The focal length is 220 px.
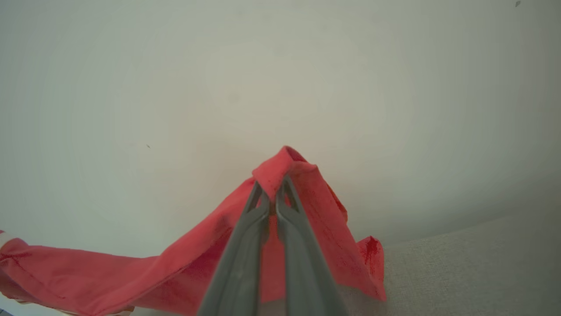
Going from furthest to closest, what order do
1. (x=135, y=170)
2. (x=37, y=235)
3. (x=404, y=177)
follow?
(x=37, y=235) → (x=135, y=170) → (x=404, y=177)

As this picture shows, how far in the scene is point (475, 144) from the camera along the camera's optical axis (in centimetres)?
31.4

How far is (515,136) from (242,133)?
1.356 ft

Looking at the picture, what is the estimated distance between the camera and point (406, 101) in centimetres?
30.6

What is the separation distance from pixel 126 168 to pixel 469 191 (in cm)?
64.7

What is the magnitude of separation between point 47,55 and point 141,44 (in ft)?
0.640

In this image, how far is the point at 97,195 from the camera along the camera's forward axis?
0.508 metres

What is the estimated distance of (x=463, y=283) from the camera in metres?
0.203

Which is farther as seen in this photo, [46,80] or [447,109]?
[46,80]

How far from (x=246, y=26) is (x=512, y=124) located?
15.81 inches

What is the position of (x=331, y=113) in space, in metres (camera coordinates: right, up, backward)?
(0.079, 0.095, -0.331)

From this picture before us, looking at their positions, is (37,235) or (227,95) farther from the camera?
(37,235)

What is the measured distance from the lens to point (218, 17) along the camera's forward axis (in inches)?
11.59

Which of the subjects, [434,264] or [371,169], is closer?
[434,264]

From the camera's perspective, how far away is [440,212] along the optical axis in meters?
0.374

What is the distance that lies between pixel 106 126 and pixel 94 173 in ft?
0.453

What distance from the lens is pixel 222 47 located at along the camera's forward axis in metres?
0.313

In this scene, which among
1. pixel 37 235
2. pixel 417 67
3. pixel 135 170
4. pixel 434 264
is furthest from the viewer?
pixel 37 235

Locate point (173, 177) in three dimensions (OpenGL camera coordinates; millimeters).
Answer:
(-217, -6, -441)

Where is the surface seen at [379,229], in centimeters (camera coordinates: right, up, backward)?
(19.0, -10.4, -41.1)

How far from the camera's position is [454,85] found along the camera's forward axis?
0.286 meters

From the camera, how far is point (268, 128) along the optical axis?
1.179 ft
